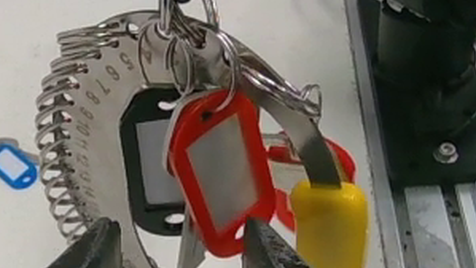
How much is the width of the red-tagged key at 217,149? Just about 2.2 centimetres.
distance the blue tag at 11,165 and the red-tagged key at 217,149 Somewhere around 33.8 centimetres.
what is distance of the red-tagged key at 217,149 to the camera Its depth is about 14.6 centimetres.
What depth does the camera see the blue tag at 11,165 at? That's 45.6 centimetres.
